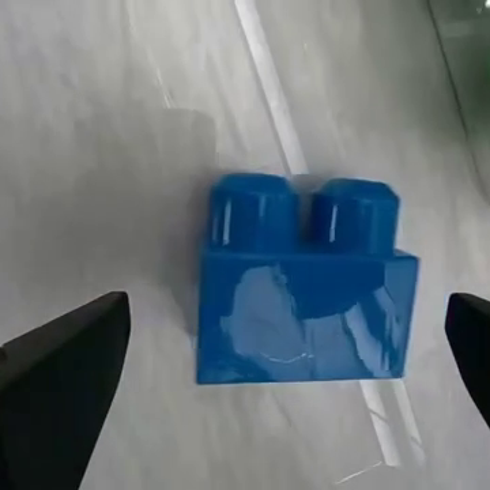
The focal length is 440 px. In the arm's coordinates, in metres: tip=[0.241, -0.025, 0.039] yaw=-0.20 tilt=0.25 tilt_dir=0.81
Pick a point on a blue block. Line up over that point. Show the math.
Blue block: at (304, 278)
Going straight down, the gripper lands at: (270, 294)
Offset right in the image ≈ 0.009 m
Offset up in the image ≈ 0.005 m
Image right, in the arm's axes = (cos(yaw), sin(yaw)) = (cos(-0.20), sin(-0.20)) = (0.980, -0.199)
Image up, in the arm's axes = (-sin(yaw), cos(yaw)) = (0.199, 0.980)
Move = offset right × image right + offset up × image up = 0.009 × (0.980, -0.199) + 0.005 × (0.199, 0.980) = (0.010, 0.003) m
Target = tip + move = (0.241, -0.025) + (0.010, 0.003) = (0.251, -0.022) m
Length of the move = √(0.010² + 0.003²) = 0.010 m
Lined up before the move (within 0.02 m)? 0.010 < 0.02, so yes
